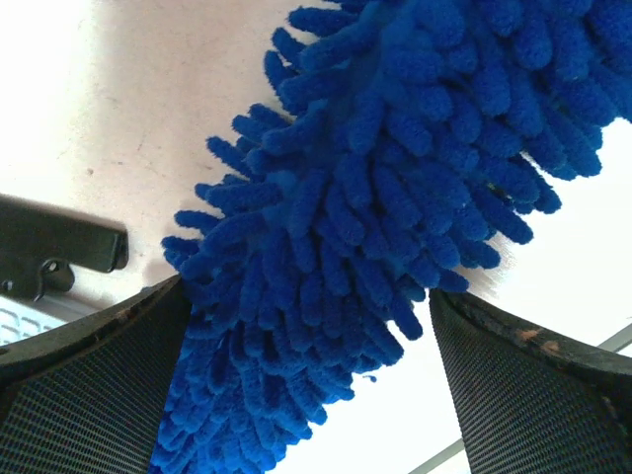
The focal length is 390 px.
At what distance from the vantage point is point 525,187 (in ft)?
0.32

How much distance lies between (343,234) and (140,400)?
0.238 ft

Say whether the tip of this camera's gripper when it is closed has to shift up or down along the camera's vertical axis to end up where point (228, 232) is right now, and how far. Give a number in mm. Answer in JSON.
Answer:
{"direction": "up", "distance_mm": 20}

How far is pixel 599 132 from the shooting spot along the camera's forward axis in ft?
0.33

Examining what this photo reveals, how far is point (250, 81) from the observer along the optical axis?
5.51 inches

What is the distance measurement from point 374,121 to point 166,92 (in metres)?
0.09

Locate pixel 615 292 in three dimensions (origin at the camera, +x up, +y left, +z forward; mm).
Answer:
(-18, -107, 138)

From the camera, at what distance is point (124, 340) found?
98mm

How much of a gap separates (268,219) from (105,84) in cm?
9.4

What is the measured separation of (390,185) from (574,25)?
5.2cm

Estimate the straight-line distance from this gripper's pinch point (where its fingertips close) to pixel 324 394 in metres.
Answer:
0.04

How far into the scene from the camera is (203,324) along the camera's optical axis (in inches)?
5.57

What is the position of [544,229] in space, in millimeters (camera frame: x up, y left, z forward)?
(4, -80, 135)

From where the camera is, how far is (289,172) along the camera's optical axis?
11.7 centimetres

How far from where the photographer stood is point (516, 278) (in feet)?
0.47

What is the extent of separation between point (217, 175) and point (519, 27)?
0.371 feet

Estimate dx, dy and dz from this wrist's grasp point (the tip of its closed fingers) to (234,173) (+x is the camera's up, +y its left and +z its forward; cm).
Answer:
(4.4, 3.0, 0.5)

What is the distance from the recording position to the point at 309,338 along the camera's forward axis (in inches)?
5.03

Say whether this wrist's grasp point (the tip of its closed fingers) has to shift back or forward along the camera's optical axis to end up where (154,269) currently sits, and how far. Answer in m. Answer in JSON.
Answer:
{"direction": "forward", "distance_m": 0.034}

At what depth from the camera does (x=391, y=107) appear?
0.332 feet

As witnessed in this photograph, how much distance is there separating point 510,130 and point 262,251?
7.7 centimetres

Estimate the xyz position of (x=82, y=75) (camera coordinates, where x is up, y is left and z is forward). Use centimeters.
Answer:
(6.6, 9.3, 15.4)

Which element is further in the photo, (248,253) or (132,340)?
(248,253)

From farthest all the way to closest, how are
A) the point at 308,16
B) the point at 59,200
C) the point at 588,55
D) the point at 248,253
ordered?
the point at 59,200 → the point at 248,253 → the point at 308,16 → the point at 588,55

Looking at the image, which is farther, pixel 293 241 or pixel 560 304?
pixel 560 304

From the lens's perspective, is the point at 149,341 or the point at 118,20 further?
the point at 118,20

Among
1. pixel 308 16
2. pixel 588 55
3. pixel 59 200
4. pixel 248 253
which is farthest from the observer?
pixel 59 200
